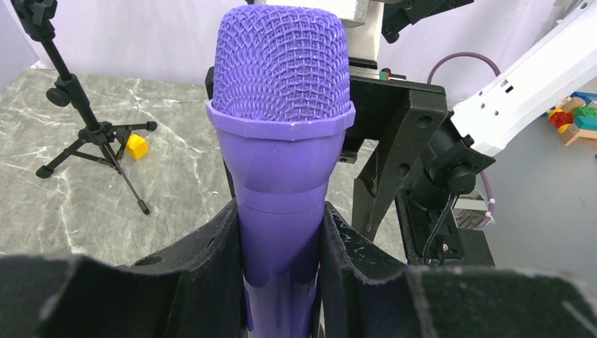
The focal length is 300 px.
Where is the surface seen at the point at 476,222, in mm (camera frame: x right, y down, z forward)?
(280, 80, 473)

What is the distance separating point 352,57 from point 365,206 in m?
0.09

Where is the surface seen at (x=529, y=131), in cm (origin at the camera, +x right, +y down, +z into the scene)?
(48.4, -8.3, 62.6)

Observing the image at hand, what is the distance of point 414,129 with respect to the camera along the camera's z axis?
160 millimetres

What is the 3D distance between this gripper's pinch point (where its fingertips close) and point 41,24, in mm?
304

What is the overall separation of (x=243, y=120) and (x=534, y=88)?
0.35m

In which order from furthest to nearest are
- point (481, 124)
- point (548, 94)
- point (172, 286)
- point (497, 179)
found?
point (497, 179) → point (481, 124) → point (548, 94) → point (172, 286)

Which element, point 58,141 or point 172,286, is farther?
point 58,141

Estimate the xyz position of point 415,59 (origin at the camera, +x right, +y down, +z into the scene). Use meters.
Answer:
(0.241, -0.229, 0.621)

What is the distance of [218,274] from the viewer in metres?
0.09

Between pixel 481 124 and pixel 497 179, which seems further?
pixel 497 179

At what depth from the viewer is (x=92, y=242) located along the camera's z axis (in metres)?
0.39

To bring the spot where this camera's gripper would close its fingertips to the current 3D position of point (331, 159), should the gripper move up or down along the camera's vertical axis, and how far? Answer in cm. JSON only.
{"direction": "up", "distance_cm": 2.1}

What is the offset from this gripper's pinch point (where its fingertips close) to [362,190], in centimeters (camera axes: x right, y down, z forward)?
(5.1, -0.4, 5.8)

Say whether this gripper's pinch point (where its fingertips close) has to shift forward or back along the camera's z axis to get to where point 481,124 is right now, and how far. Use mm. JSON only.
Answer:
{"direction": "forward", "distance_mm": 194}

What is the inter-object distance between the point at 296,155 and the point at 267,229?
3.1cm

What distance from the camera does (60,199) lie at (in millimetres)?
425

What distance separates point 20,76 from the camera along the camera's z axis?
580 millimetres

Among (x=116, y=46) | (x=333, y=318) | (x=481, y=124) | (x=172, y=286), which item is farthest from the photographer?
(x=116, y=46)

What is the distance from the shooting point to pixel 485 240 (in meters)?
0.45

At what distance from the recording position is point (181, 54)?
2.022 feet

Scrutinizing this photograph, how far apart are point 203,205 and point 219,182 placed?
4.6 cm

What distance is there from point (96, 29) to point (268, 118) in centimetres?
67.6

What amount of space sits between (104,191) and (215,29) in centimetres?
35.2

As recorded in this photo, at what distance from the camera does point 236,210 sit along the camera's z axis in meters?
0.12

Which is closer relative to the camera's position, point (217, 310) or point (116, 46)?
point (217, 310)

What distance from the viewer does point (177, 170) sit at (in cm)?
47.8
